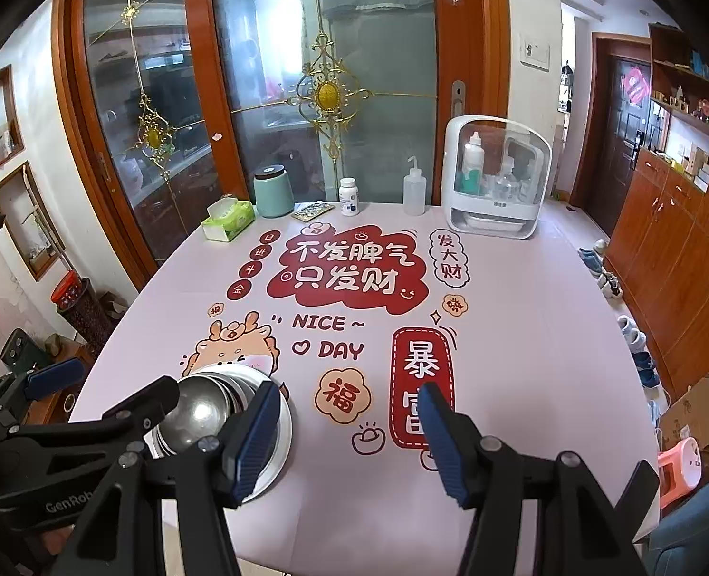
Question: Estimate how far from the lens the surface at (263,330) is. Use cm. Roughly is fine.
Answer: Approximately 50 cm

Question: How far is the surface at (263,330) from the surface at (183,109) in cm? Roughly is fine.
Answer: Approximately 84 cm

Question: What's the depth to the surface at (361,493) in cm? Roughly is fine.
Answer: Approximately 29 cm

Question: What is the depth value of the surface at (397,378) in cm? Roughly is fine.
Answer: Approximately 42 cm

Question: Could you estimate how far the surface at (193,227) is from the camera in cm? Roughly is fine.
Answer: Approximately 108 cm

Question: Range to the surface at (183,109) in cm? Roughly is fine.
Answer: Approximately 73 cm

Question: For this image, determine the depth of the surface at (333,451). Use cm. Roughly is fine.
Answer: Approximately 34 cm

